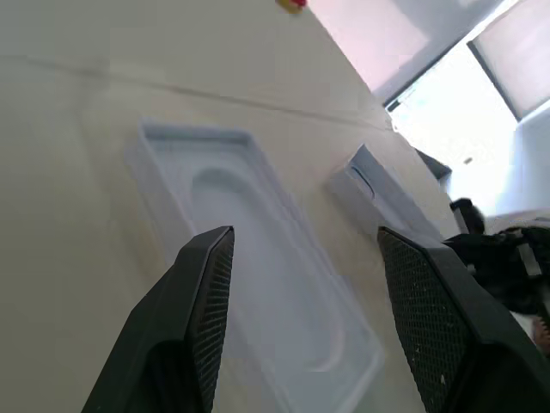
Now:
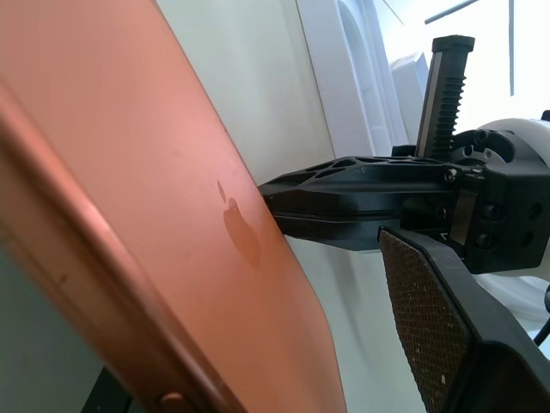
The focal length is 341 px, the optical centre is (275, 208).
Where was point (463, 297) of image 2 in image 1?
on the gripper
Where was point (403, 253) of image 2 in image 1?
on the gripper
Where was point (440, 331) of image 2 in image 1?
on the gripper
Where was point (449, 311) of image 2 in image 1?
on the gripper
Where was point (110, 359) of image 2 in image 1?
on the gripper
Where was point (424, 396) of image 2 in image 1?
on the gripper
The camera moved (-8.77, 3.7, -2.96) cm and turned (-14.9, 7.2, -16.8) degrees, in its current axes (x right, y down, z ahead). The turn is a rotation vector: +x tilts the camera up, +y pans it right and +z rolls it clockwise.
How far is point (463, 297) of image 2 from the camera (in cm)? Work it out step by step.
Same point in image 1: it moves with the camera, so can't triangulate
Estimated depth: about 6.2 cm
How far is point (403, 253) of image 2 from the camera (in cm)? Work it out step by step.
Same point in image 1: it moves with the camera, so can't triangulate
Estimated depth: about 8.8 cm
